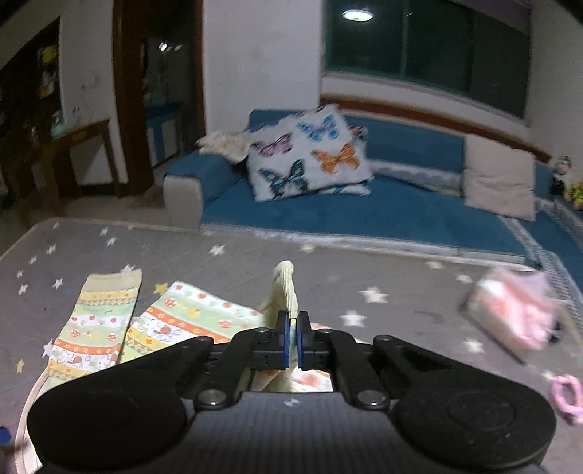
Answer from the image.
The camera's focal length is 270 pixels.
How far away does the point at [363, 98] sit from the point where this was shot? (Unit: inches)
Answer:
71.5 inches
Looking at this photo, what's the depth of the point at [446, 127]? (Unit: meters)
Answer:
1.576 meters
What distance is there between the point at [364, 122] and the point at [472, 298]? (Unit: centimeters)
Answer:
143.2 centimeters
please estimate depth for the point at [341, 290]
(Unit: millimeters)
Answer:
340 millimeters
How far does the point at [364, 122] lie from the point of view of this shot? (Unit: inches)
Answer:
56.5 inches
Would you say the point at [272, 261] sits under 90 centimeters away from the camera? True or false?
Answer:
True
